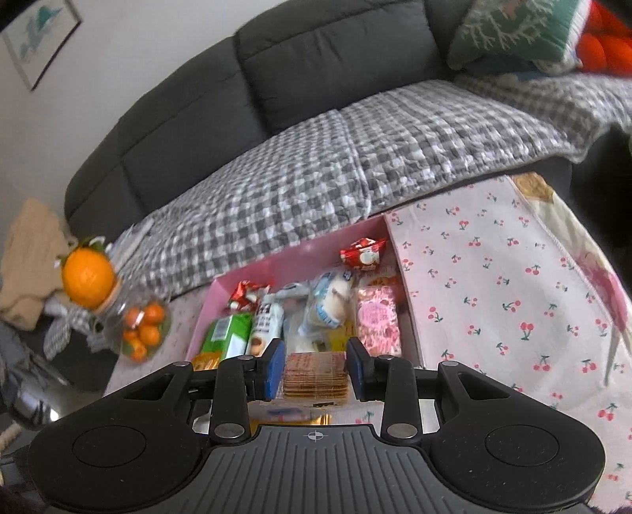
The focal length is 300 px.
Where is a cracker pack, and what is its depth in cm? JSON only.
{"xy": [316, 375], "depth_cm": 12.9}
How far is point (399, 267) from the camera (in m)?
0.260
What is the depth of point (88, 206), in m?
1.014
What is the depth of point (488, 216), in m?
0.304
